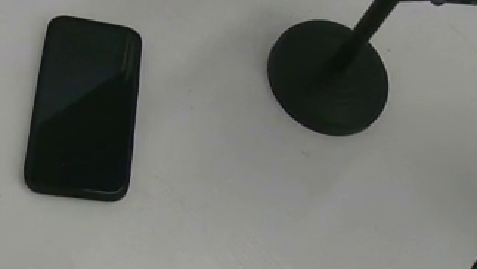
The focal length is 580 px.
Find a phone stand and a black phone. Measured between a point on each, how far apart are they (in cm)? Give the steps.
Phone stand: at (327, 76), depth ≈ 49.6 cm
Black phone: at (84, 105), depth ≈ 43.3 cm
Difference in the image plane ≈ 19.7 cm
Depth difference = 49.6 − 43.3 = 6.3 cm
Straight-line distance = √(difference in the image plane² + depth difference²) = √(19.7² + 6.3²) = 20.7 cm
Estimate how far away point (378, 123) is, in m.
0.515
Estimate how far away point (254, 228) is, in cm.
44.7
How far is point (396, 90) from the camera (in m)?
0.534
